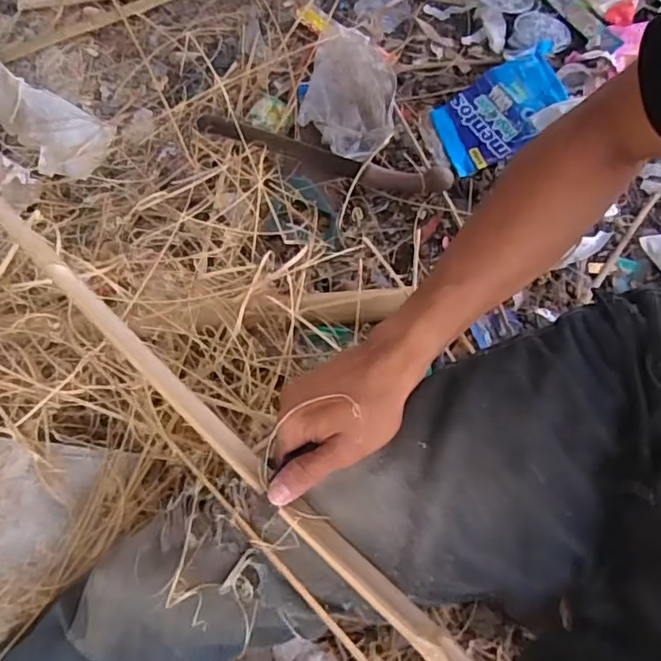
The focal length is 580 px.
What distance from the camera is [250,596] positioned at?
1.408 feet

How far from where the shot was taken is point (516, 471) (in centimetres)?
42.5

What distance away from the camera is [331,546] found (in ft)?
1.408

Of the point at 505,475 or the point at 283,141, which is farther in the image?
the point at 283,141

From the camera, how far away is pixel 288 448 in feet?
1.481

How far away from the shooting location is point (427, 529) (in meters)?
0.428

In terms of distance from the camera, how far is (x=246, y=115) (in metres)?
0.875

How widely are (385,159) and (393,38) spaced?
0.739 feet

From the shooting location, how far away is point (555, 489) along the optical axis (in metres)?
0.420

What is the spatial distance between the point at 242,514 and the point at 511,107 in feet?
2.211

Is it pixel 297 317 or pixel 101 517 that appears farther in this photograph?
pixel 297 317

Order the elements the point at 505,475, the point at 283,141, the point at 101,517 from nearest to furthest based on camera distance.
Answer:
the point at 505,475 < the point at 101,517 < the point at 283,141

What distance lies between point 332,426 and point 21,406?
39.8 cm

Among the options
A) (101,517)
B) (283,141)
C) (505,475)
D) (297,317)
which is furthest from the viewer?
(283,141)

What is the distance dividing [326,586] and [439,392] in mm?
167

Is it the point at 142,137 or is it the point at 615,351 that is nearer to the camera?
the point at 615,351

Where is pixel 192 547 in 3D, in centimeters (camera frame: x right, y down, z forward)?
(-10.0, 15.5, 44.5)

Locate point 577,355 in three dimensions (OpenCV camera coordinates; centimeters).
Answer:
(19.6, 1.8, 45.5)

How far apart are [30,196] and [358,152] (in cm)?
47.8

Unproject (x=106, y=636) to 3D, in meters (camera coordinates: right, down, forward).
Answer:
(-0.164, 0.222, 0.458)

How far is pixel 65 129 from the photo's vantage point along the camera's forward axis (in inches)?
34.26

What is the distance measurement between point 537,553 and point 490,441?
8.2 cm

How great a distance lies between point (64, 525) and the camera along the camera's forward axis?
62.0cm
